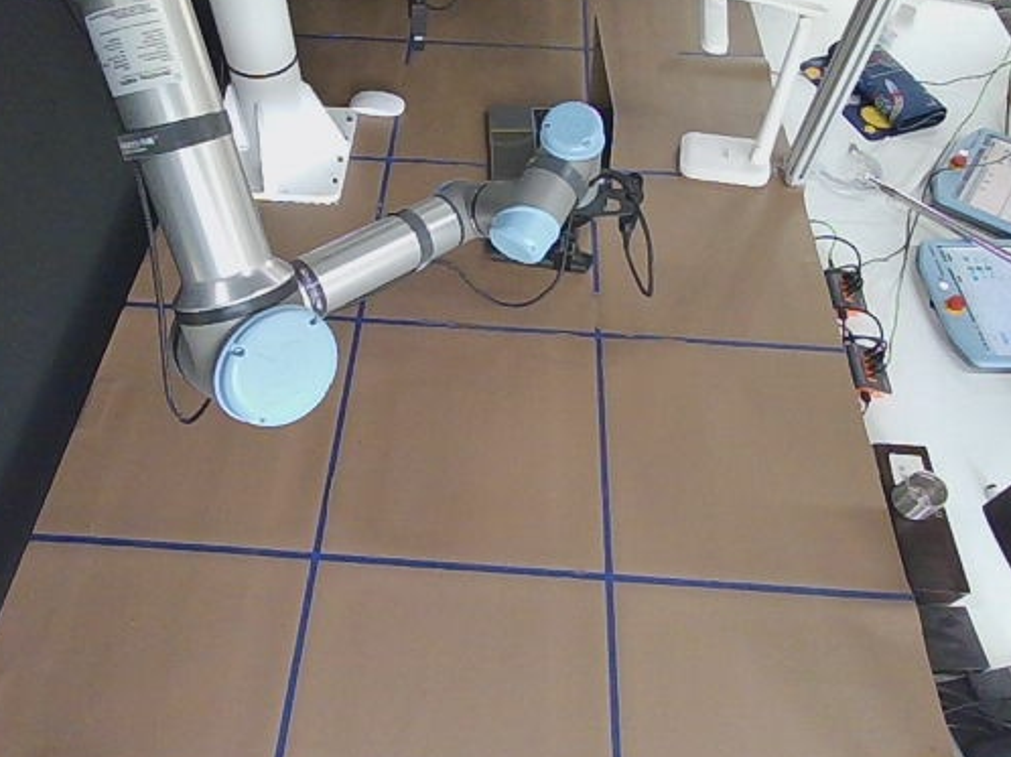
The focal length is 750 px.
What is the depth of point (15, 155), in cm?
106.9
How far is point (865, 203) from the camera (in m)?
1.564
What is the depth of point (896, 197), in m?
1.558
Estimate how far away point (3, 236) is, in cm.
105.6
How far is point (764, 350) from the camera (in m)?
1.220
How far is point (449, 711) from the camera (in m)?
0.915
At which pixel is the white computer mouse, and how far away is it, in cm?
(372, 102), 155.3 cm
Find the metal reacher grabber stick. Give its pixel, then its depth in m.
(859, 169), 1.622 m
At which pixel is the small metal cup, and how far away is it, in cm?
(920, 494), 108.6 cm
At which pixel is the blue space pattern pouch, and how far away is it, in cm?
(886, 100), 172.0 cm
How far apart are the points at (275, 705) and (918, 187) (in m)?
1.567
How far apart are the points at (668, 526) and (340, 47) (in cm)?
126.8
